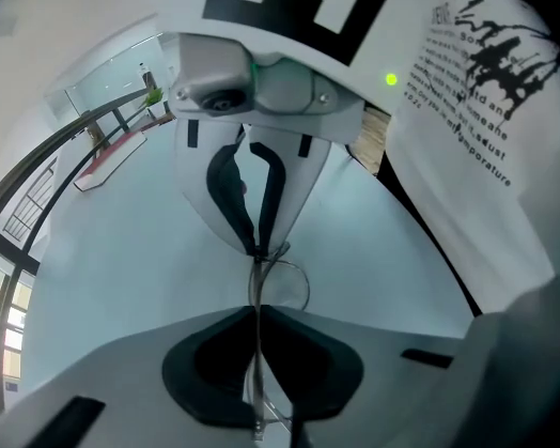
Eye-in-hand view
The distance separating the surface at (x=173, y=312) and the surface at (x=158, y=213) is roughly 16.4 centimetres.
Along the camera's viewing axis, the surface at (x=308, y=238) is 17.8 centimetres out.
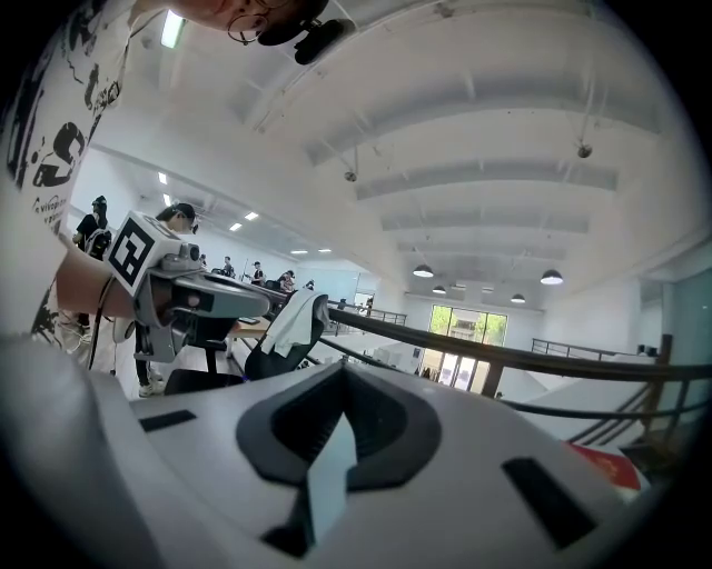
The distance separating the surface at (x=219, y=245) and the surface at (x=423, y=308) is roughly 764.2 centimetres.
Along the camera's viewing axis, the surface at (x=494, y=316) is 471.4 centimetres out.
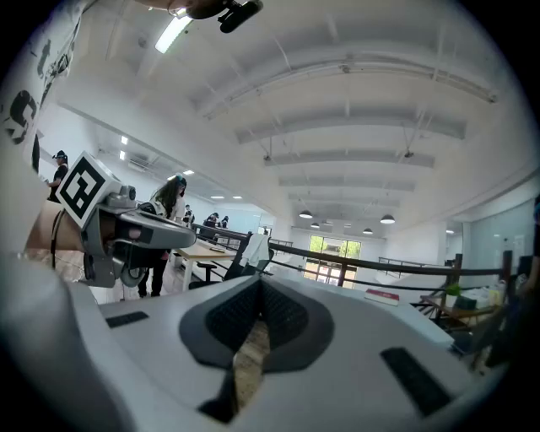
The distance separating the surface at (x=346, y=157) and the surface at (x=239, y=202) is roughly 492.3 centimetres.
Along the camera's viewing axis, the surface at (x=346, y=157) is 336.8 centimetres out.
